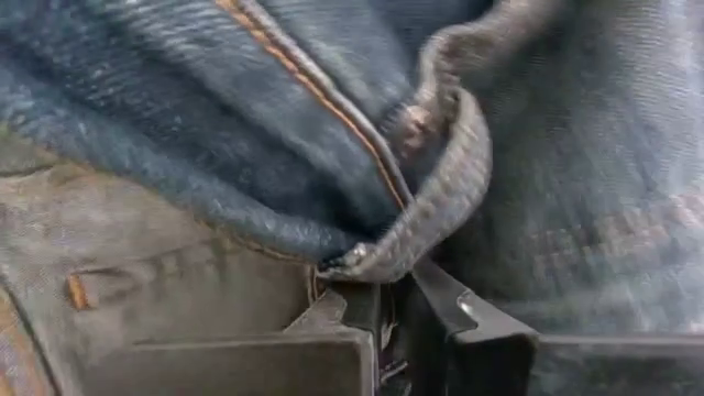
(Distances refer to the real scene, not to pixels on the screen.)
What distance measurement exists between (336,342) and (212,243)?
84mm

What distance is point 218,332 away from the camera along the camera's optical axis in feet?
0.35

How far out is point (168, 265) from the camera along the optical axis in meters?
0.11

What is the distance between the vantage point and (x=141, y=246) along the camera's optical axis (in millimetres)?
105

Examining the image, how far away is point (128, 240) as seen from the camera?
10.4cm

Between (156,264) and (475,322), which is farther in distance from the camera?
(156,264)

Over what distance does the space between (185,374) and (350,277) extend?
0.04 meters

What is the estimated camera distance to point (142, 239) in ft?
0.34

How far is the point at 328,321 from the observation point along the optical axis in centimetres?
6.2

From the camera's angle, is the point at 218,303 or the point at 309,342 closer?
the point at 309,342

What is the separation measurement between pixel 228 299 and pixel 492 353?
0.09m

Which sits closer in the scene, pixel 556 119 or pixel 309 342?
pixel 309 342

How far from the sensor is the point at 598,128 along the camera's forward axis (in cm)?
9.8

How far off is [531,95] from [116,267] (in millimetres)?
130

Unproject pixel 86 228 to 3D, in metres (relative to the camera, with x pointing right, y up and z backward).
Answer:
(-0.077, -0.008, -0.101)

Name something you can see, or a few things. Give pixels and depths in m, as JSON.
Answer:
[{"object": "trousers", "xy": [369, 259], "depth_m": 0.077}]

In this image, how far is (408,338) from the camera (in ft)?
0.27

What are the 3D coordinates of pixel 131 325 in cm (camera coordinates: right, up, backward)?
(-6.6, -3.7, -10.4)
